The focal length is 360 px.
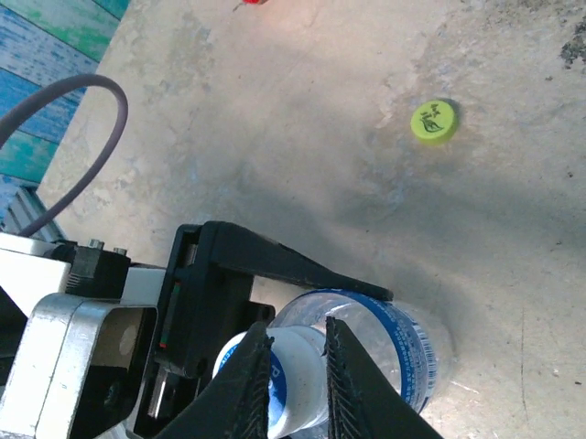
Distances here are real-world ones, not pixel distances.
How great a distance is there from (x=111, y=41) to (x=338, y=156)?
18.56 inches

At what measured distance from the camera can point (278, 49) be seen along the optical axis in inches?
14.08

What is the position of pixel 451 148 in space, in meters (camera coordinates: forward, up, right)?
(0.248, 0.048, 0.110)

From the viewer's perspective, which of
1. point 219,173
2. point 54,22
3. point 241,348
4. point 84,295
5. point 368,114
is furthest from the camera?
point 54,22

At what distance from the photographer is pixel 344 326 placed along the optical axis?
87mm

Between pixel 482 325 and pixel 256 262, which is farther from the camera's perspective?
pixel 482 325

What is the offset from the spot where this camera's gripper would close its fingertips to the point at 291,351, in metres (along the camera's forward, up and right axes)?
(0.005, -0.005, -0.002)

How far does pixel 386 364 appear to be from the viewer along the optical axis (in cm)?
12.6

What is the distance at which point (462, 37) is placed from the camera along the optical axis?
0.853 ft

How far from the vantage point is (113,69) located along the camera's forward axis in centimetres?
53.2

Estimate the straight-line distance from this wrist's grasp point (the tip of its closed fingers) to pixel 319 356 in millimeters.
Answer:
13

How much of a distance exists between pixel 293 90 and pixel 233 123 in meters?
0.07

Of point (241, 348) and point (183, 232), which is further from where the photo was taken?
point (183, 232)

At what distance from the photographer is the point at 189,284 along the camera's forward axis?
0.17 m

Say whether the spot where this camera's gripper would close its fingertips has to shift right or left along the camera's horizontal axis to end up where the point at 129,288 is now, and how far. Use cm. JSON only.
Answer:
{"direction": "left", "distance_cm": 6.6}

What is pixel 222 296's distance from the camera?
0.17 meters

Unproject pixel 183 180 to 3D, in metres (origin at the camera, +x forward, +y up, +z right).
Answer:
(0.391, 0.040, -0.119)

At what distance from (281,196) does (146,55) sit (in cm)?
33.0

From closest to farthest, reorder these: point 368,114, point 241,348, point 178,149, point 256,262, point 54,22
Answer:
point 241,348
point 256,262
point 368,114
point 178,149
point 54,22

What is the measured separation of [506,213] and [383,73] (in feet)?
0.48

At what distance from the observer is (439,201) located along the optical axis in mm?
244

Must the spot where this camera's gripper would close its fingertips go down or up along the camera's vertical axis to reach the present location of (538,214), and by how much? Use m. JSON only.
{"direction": "up", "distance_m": 0.034}

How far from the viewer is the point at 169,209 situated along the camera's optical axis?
0.39 m

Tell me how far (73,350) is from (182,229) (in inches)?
3.30

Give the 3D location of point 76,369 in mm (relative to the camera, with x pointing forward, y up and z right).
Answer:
(100, -43, -61)

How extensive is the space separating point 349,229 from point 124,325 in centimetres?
18.8

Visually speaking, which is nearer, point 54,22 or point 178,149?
point 178,149
